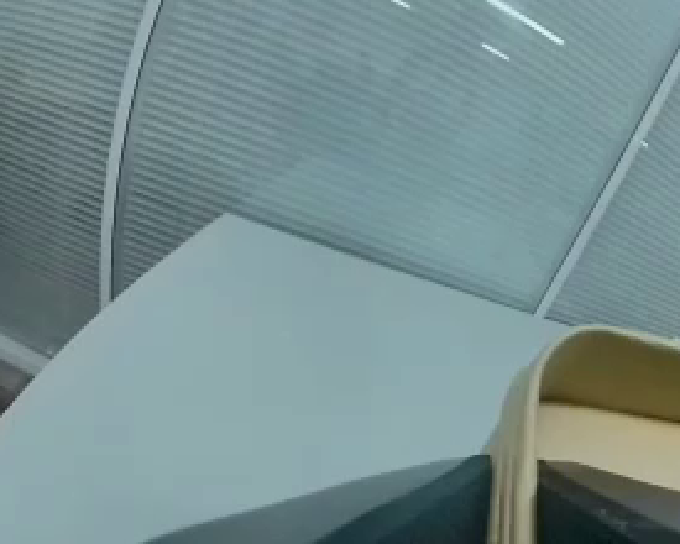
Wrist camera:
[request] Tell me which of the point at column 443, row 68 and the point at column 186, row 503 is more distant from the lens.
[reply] The point at column 443, row 68.
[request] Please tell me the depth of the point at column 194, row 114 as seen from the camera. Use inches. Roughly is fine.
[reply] 31 inches.
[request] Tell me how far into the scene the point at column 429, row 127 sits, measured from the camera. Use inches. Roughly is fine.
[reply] 29 inches.
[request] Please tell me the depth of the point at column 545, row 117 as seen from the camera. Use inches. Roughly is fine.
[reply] 27 inches.
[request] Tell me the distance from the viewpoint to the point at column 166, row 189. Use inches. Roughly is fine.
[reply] 34 inches.
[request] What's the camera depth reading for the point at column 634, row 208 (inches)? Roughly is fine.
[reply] 29 inches.
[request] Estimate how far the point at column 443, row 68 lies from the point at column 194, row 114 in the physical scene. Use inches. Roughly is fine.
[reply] 20 inches.
